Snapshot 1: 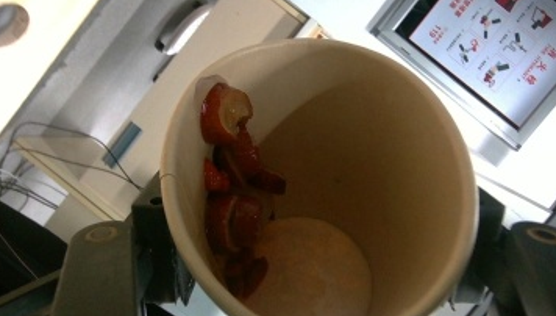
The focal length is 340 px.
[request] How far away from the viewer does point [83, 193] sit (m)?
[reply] around 1.43 m
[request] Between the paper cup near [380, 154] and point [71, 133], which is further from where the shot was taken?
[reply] point [71, 133]
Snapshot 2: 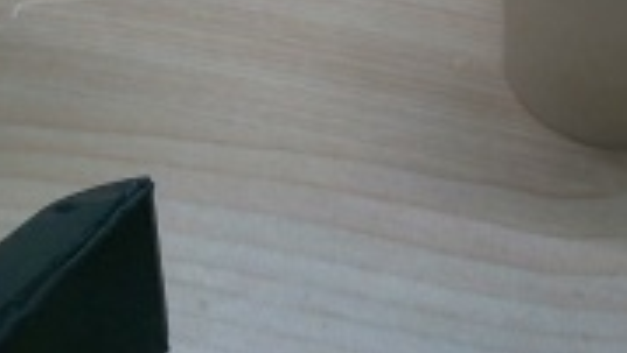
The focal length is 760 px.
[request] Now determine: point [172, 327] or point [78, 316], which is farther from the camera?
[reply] point [172, 327]
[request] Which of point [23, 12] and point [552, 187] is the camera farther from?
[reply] point [23, 12]
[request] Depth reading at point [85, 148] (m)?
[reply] around 0.19 m
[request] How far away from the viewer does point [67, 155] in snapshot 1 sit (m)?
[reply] around 1.48 m
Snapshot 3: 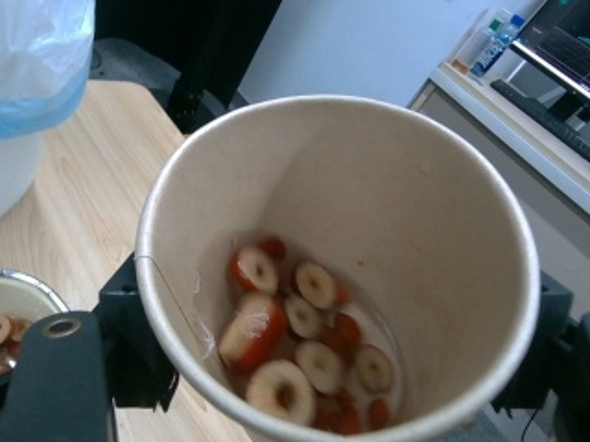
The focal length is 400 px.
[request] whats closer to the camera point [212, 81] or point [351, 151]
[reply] point [351, 151]
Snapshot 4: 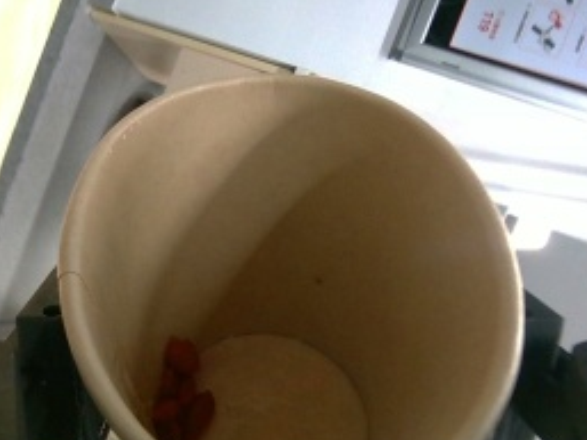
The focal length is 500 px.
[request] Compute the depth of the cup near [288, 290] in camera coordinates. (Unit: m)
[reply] around 0.15 m
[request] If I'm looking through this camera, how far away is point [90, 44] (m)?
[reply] around 1.53 m
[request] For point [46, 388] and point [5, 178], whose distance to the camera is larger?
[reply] point [5, 178]
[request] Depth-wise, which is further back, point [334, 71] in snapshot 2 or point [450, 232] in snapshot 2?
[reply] point [334, 71] in snapshot 2
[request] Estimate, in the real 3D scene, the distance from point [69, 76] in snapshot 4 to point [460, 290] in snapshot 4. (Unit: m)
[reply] around 1.63 m
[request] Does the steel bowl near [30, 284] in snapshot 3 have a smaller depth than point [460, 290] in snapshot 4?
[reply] no
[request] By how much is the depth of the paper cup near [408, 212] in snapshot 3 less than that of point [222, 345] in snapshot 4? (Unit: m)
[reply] 0.05 m
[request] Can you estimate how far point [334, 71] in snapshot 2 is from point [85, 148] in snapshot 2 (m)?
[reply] around 0.06 m
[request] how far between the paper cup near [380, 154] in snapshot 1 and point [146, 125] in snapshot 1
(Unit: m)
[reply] around 1.45 m
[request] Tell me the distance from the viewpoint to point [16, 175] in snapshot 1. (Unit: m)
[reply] around 1.56 m
